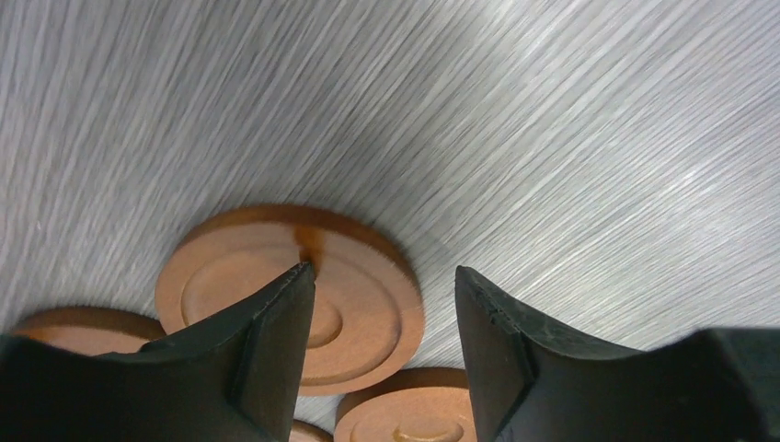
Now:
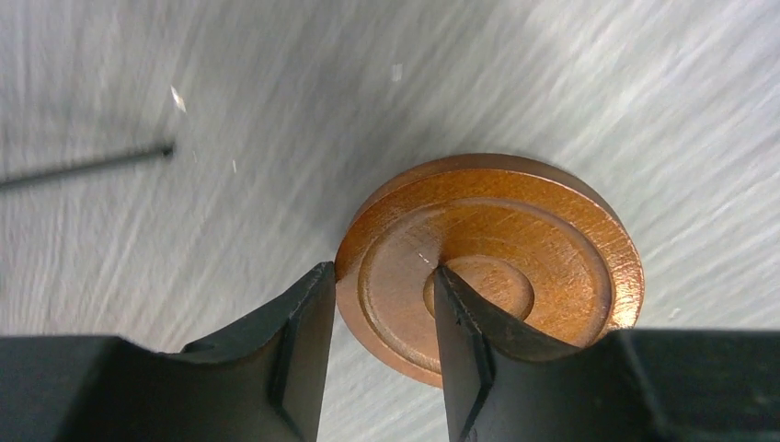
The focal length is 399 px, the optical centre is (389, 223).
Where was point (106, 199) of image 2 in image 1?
out of view
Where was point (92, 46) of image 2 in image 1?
out of view
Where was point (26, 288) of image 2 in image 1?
out of view
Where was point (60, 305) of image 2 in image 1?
out of view
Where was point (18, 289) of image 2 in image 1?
out of view
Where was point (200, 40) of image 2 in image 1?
out of view
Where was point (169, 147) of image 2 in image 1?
out of view
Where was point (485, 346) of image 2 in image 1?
on the gripper
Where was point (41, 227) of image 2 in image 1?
out of view
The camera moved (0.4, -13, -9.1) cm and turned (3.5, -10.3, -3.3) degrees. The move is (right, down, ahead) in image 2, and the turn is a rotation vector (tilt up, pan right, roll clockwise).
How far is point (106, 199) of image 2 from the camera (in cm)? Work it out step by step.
Same point in image 1: out of view, so can't triangulate
Depth ≈ 16.4 cm
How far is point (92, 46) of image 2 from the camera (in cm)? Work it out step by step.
Same point in image 1: out of view, so can't triangulate
Depth ≈ 12.7 cm
